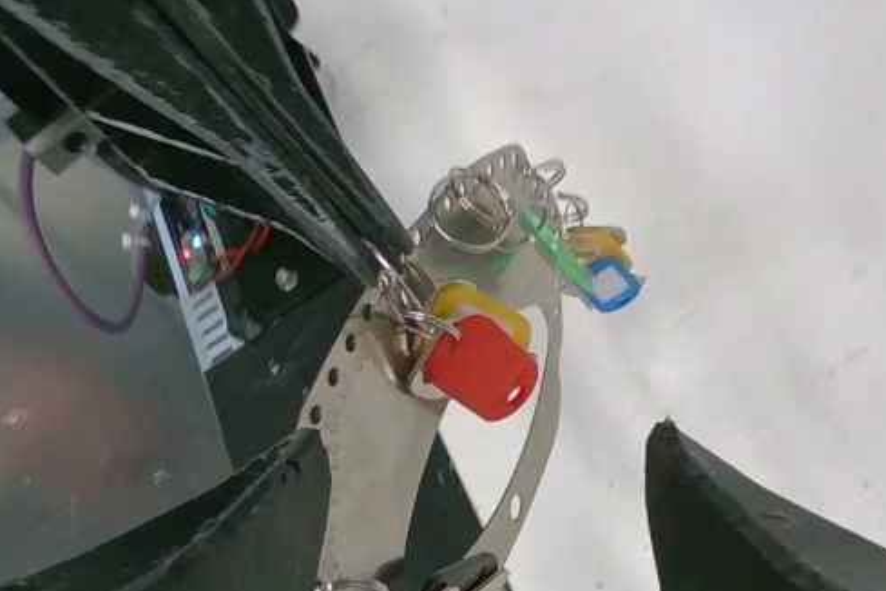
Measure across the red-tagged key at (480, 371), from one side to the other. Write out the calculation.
True size ≈ 2.1 cm
Edges: (458, 401), (508, 335)
Apparent size = √((508 - 458)² + (401 - 335)²) = 83 px
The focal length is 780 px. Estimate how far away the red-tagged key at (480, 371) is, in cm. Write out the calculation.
Depth = focal length × true size / apparent size = 780 × 2.1 / 83 = 19.7 cm
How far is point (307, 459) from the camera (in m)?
0.130
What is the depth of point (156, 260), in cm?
54.2
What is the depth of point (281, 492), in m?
0.113
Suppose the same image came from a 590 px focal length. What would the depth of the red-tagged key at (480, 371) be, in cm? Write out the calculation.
Depth = focal length × true size / apparent size = 590 × 2.1 / 83 = 14.9 cm
